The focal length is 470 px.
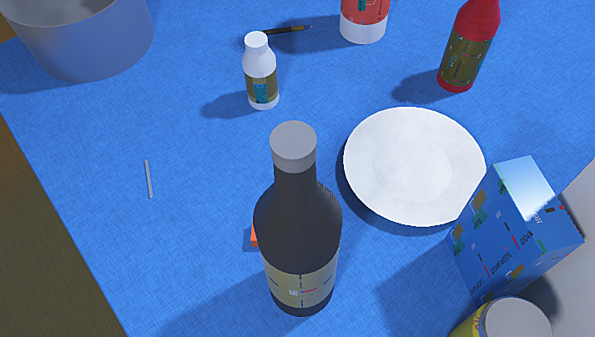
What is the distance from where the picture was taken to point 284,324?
1.735ft

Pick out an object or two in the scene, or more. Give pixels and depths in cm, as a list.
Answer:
- bottle (471,36): 60.5 cm
- pen (285,29): 76.5 cm
- plate (413,165): 62.9 cm

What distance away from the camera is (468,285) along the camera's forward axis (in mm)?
540

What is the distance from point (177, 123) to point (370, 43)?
332 millimetres

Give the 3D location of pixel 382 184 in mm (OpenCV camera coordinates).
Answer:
(112, 21, 615)

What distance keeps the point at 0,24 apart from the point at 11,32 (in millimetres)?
68

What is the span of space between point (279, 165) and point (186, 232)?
12.95 inches

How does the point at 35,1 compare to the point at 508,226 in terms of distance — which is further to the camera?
the point at 35,1

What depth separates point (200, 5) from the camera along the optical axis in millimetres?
813

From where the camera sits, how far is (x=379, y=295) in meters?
0.544

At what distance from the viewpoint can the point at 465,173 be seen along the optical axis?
0.612 meters

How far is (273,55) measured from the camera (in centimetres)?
62.6

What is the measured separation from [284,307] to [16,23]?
52.7 centimetres

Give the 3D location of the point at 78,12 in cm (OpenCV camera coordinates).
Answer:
(-38.1, -27.3, 80.7)

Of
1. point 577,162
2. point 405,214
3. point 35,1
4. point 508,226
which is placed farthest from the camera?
point 35,1

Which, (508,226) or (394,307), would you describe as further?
(394,307)

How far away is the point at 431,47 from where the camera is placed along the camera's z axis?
2.447ft

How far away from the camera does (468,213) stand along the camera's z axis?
49.7 cm
